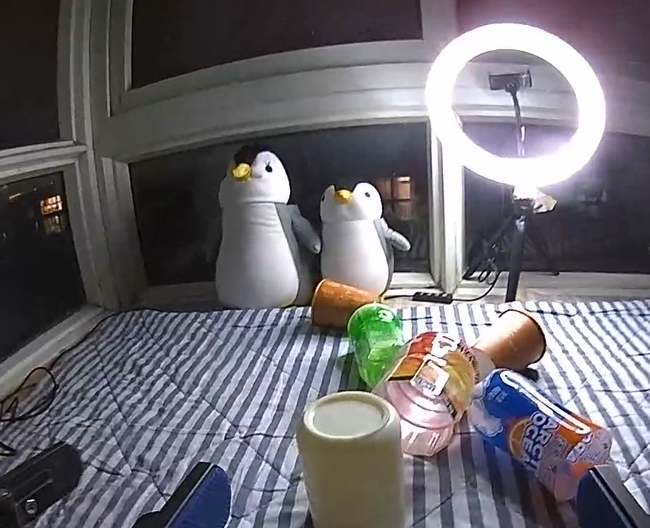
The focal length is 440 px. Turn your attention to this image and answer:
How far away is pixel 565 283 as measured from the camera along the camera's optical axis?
2.451 feet

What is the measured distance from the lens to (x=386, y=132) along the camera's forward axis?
0.805 meters

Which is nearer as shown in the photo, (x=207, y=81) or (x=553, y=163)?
(x=553, y=163)

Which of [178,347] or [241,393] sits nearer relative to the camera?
[241,393]

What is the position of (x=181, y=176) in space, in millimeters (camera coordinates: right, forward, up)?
(-318, 926, 198)

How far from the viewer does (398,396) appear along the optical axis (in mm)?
358

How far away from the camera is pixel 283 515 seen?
0.314 metres

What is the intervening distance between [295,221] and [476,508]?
0.584m

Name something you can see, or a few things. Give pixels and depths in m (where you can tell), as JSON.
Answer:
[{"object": "glowing ring light", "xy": [514, 107]}, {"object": "cream cylindrical cup", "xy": [353, 476], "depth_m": 0.258}]

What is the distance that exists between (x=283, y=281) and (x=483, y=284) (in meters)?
0.372

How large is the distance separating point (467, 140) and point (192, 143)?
0.529 metres

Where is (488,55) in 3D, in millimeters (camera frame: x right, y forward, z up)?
(258, 658, 368)

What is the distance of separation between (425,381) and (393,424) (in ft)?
0.287

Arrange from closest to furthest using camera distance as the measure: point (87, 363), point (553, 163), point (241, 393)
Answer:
1. point (241, 393)
2. point (553, 163)
3. point (87, 363)

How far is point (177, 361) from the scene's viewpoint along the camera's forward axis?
619mm

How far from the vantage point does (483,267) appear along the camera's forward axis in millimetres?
798

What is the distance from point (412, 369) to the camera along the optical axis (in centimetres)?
36.6

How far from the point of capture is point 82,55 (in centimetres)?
80.3
